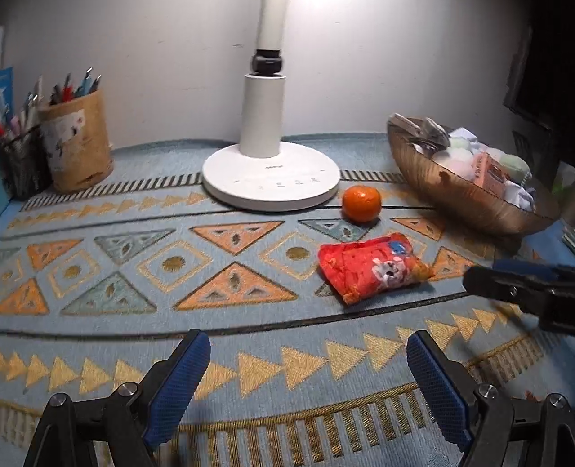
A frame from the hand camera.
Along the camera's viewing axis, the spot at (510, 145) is 45.1 cm out.
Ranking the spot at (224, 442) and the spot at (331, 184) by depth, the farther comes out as the spot at (331, 184).
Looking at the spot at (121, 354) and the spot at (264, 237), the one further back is the spot at (264, 237).
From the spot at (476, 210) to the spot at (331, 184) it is 15.4 cm.
